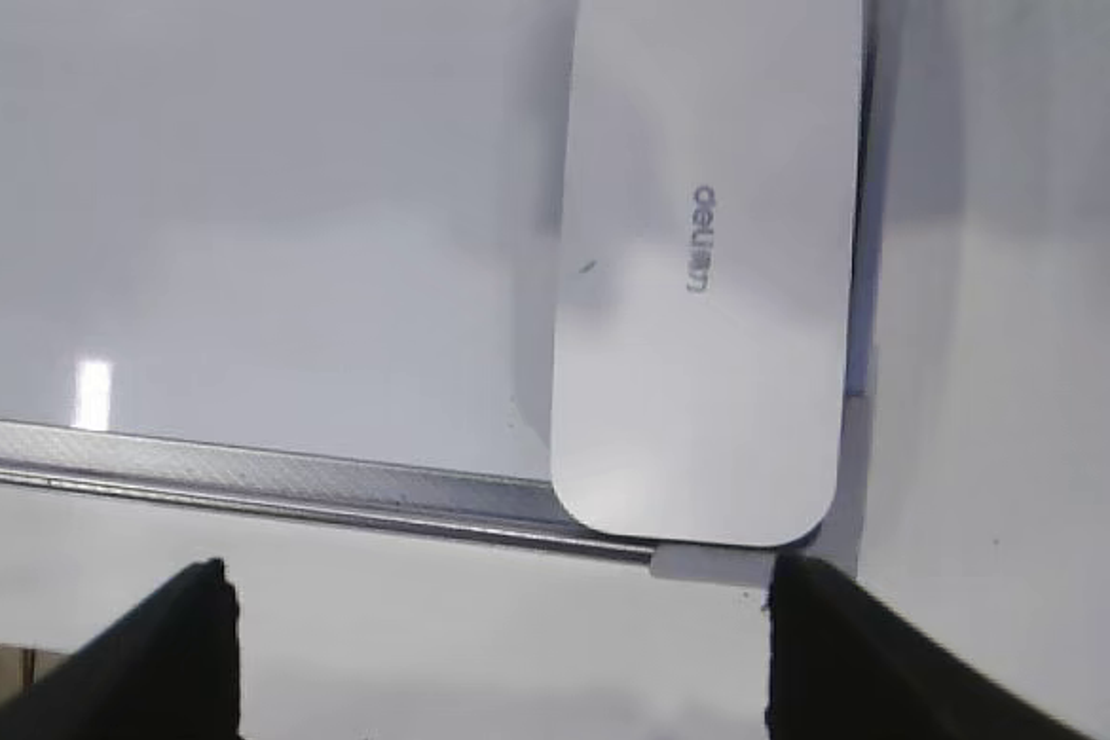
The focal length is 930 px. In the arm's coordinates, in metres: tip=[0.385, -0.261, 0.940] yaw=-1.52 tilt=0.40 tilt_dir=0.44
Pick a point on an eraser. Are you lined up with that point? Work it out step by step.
Eraser: at (703, 266)
Spot straight below the gripper: (553, 507)
Gap right in the picture: about 0.033 m
Gap up in the picture: about 0.054 m
Picture right, in the arm's axes = (cos(yaw), sin(yaw)) = (cos(-1.52), sin(-1.52)) = (0.051, -0.999)
Picture up, in the arm's axes = (-sin(yaw), cos(yaw)) = (0.999, 0.051)
Move = gap right * picture right + gap up * picture up = 0.033 * (0.051, -0.999) + 0.054 * (0.999, 0.051) = (0.056, -0.030) m
New position = tip + move = (0.385, -0.261) + (0.056, -0.030) = (0.441, -0.291) m
Length of the move = sqrt(0.056^2 + (-0.030)^2) = 0.064 m
Lined up (within 0.02 m)? 0.064 >= 0.02, so no
